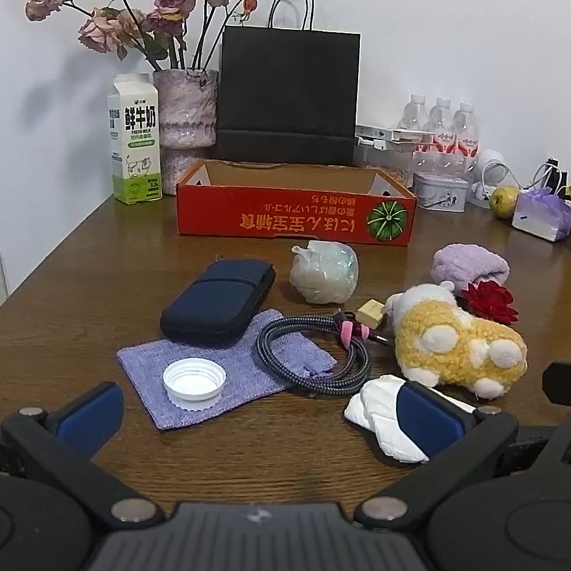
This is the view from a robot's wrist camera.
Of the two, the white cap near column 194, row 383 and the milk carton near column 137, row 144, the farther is the milk carton.
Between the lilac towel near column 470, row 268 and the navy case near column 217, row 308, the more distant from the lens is the lilac towel.
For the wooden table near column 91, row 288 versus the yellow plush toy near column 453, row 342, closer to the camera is the yellow plush toy.
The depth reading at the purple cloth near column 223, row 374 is 11 inches.
